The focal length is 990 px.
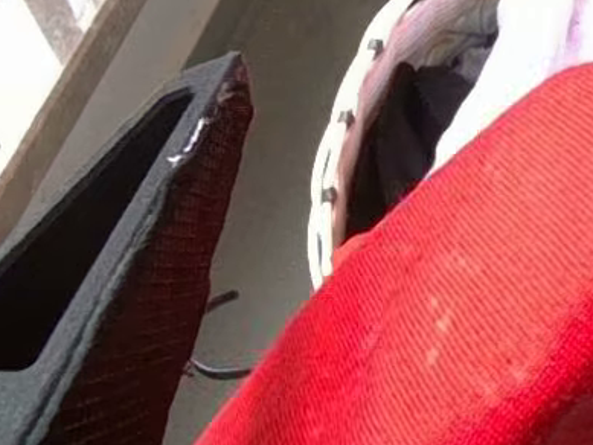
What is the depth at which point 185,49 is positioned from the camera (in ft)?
2.553

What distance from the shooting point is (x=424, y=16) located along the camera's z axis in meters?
0.519

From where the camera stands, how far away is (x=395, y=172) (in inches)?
21.49

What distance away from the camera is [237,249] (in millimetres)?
829

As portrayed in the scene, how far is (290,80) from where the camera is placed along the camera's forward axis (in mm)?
875

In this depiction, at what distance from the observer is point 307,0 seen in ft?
2.945
